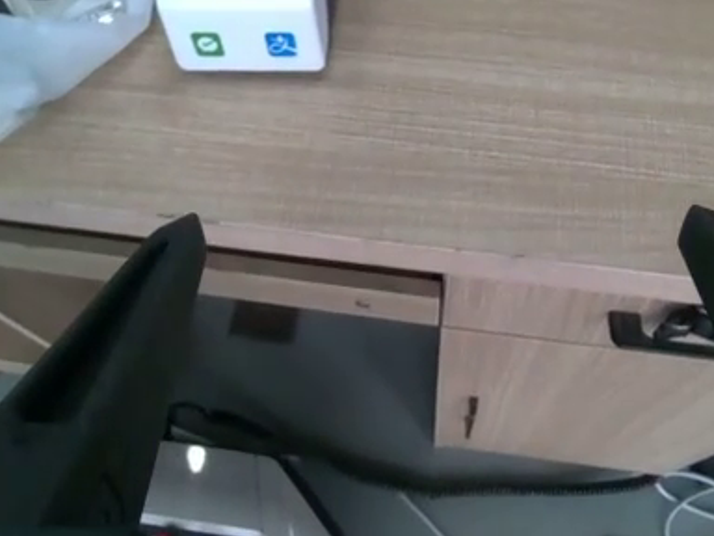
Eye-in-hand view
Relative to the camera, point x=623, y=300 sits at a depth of 0.377 m.
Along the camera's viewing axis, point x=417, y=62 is 0.397 m out.
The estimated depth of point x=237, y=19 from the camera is 0.366 m.
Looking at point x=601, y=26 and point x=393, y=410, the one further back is point x=393, y=410.
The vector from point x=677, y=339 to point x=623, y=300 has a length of 0.053 m.
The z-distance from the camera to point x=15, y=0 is 0.371 m.
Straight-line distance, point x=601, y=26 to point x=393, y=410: 0.716 m.
